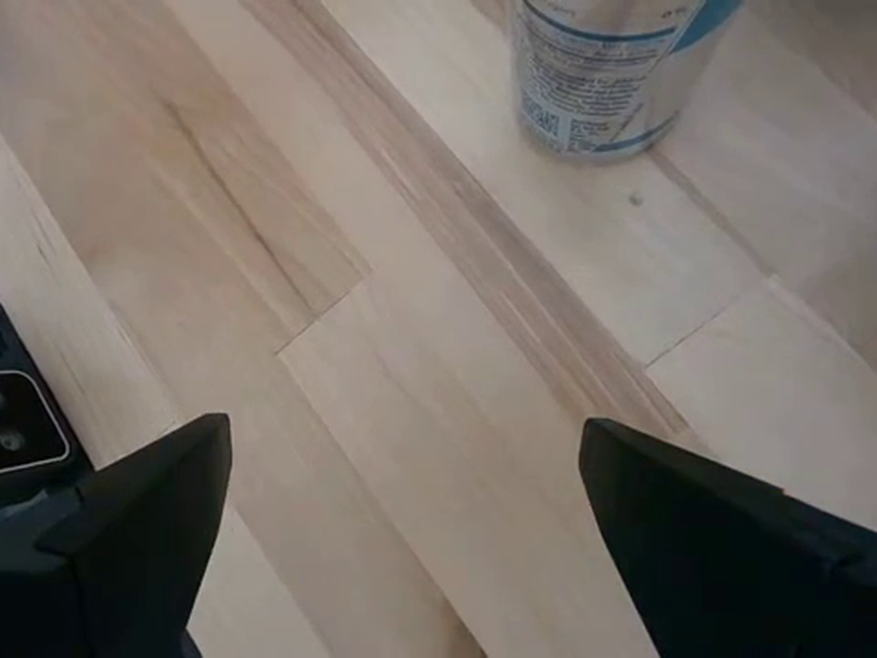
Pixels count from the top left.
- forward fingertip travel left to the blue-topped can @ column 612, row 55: 4.3cm.
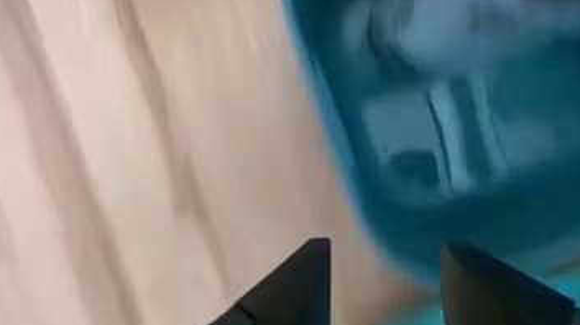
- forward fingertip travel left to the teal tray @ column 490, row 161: 14.6cm.
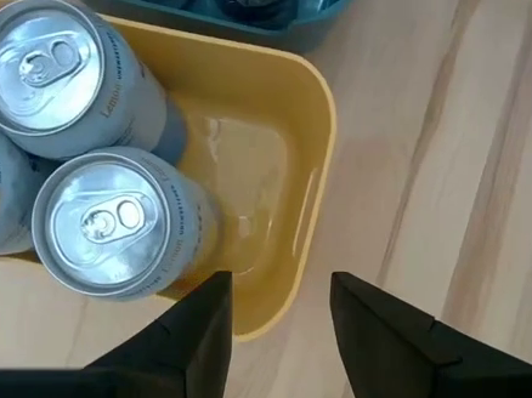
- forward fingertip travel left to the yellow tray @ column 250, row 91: 15.2cm.
